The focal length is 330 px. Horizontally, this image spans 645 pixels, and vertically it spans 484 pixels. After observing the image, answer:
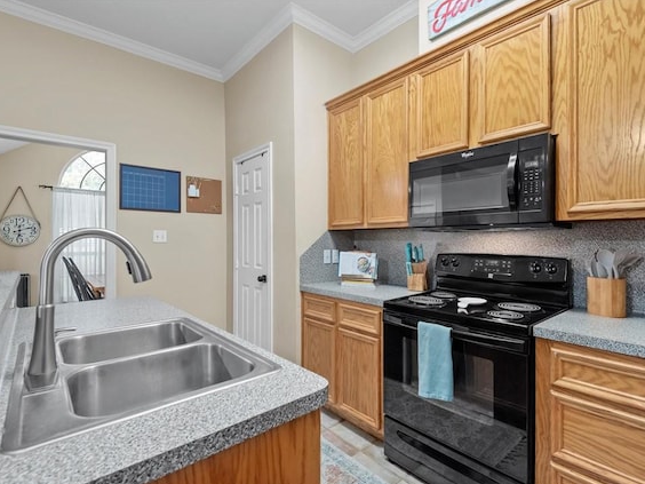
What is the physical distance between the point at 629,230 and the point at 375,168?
148cm

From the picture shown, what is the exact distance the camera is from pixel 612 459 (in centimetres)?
116

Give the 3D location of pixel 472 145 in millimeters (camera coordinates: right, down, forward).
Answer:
(854, -544, 1861)

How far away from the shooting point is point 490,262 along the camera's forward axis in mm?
1973

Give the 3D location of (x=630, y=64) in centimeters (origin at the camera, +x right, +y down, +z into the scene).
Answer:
(129, -74, 135)

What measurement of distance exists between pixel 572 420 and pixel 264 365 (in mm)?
1216

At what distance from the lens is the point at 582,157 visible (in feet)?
4.87

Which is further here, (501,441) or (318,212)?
(318,212)

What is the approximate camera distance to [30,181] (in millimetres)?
3146

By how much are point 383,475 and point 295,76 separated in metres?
2.79

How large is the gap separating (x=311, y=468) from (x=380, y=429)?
1.48 metres

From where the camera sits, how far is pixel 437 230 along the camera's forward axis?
2283 millimetres

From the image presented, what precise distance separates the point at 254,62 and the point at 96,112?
1453 mm

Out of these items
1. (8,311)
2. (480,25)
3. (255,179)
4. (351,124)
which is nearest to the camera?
(8,311)

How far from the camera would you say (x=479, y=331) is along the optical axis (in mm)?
1473

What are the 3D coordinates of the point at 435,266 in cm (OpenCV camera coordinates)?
(79, 17, 230)

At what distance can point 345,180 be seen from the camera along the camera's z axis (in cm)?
267

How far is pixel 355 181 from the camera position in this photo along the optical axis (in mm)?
2592

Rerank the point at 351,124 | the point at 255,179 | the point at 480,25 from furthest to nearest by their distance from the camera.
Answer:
the point at 255,179 > the point at 351,124 > the point at 480,25

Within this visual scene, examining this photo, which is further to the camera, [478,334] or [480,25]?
[480,25]

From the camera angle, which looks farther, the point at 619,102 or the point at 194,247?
the point at 194,247

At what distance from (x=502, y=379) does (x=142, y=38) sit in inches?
149

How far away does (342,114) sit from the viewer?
2718 millimetres
